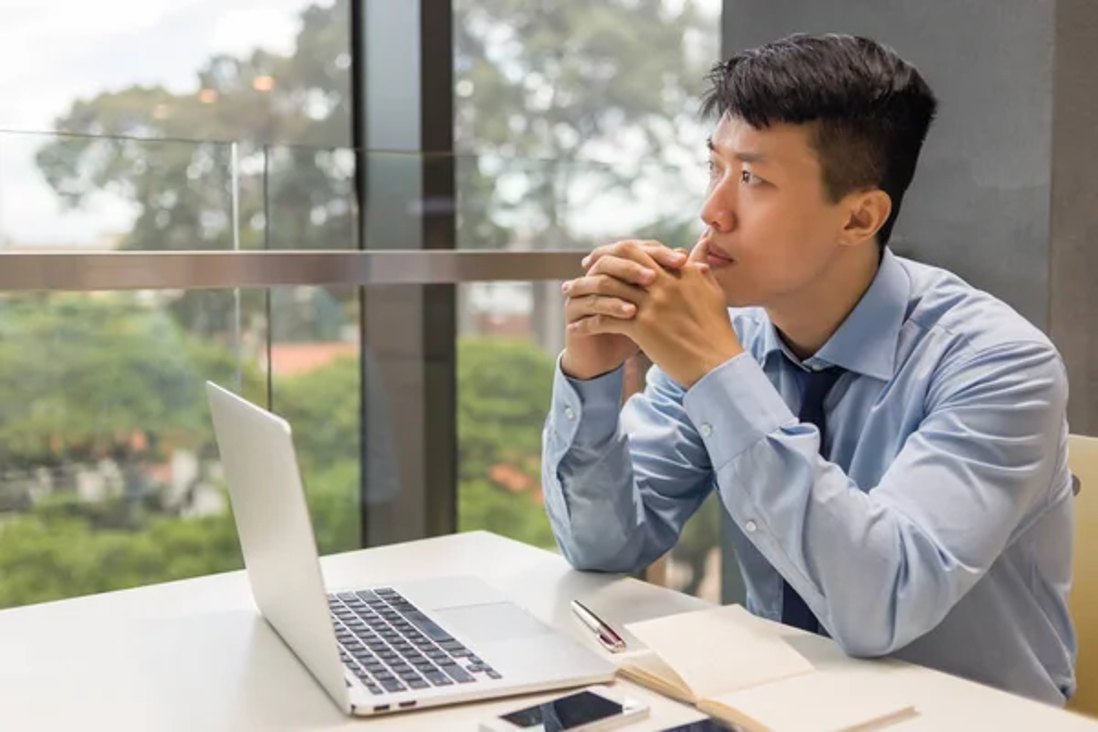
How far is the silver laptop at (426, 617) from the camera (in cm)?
107.0
